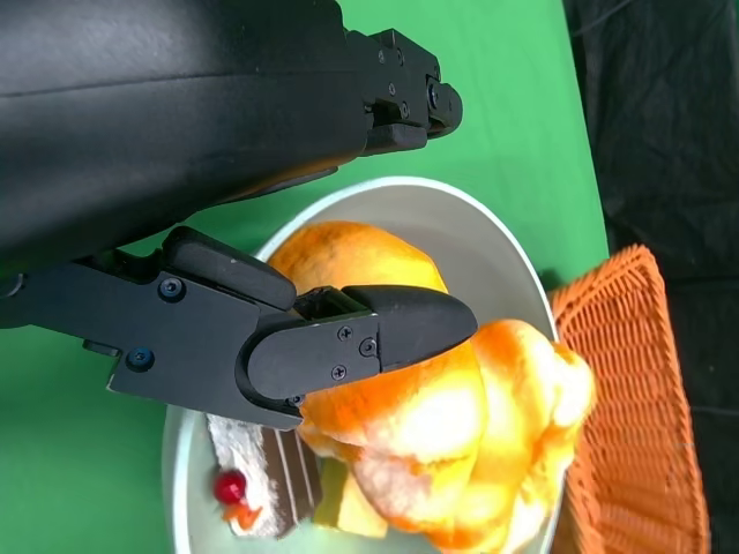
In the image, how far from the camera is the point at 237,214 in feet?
0.76

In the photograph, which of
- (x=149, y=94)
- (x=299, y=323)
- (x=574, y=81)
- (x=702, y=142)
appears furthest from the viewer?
(x=702, y=142)

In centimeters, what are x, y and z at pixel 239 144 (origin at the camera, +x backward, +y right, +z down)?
(-7.9, -2.4, -2.4)

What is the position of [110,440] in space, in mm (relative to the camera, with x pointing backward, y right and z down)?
(-187, -112, 68)

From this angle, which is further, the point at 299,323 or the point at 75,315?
the point at 299,323

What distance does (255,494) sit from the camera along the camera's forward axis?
184 mm

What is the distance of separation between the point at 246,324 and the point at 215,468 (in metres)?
0.11

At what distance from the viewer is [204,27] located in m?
0.07

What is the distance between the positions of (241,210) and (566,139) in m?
0.37

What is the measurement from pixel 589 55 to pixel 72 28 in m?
0.92

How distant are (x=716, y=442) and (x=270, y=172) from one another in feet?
3.32

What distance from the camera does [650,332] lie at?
38.5 centimetres

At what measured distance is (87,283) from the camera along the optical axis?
0.08m

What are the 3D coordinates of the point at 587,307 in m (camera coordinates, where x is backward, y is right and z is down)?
(-0.404, 0.189, 0.026)

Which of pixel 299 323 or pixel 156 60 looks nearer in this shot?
pixel 156 60

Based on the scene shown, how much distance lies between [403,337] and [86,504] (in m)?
0.16

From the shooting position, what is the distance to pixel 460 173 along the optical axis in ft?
1.15

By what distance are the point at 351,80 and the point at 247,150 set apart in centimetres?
3.4

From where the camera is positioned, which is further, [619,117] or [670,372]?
[619,117]

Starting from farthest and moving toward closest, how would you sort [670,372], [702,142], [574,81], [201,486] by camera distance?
1. [702,142]
2. [574,81]
3. [670,372]
4. [201,486]

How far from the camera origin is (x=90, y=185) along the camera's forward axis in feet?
0.21

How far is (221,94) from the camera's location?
2.97 inches

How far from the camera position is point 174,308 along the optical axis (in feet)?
0.30
